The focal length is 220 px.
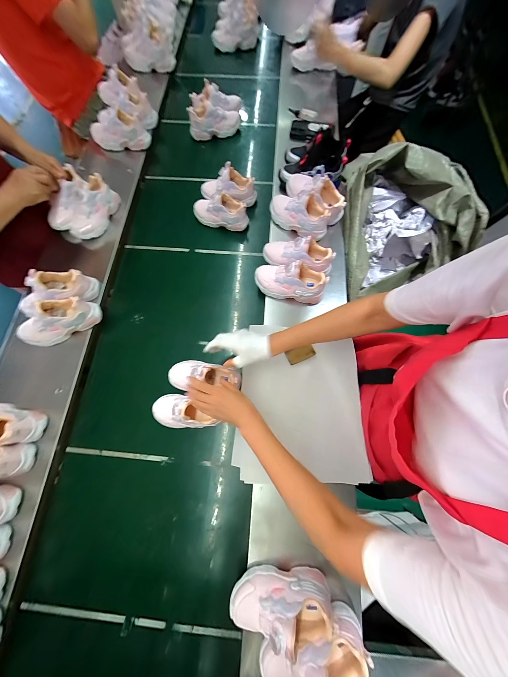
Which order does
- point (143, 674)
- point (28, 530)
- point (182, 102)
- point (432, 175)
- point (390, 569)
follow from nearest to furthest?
point (390, 569), point (28, 530), point (432, 175), point (143, 674), point (182, 102)

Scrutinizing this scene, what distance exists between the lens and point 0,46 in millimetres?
815

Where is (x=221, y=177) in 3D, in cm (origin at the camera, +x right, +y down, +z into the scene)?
(-10.8, -53.2, 71.6)

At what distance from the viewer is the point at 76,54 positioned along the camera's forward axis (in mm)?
840

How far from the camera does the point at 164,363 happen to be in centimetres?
61.1

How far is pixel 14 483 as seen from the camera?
1.676ft

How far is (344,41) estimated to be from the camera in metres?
0.729

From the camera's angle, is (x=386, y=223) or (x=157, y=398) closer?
(x=157, y=398)

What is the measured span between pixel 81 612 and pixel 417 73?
6.221 ft

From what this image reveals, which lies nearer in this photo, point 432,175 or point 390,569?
point 390,569

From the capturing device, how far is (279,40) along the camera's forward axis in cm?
97.4

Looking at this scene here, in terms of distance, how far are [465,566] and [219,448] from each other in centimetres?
46.4

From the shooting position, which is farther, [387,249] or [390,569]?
[387,249]

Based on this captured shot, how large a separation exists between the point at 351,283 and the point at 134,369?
0.690 m

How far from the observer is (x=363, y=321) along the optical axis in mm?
417

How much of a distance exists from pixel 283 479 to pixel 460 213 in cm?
91.1

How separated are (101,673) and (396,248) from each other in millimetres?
1753

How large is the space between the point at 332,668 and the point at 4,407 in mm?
865

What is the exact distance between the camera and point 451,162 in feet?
2.118

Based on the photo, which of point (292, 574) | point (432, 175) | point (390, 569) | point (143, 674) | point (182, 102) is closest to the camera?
point (390, 569)

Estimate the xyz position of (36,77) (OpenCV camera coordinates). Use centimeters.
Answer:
(-88.7, -106.5, 88.4)

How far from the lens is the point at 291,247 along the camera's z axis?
1.974 feet

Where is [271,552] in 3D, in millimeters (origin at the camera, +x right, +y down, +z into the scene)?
(37, 468, 473)
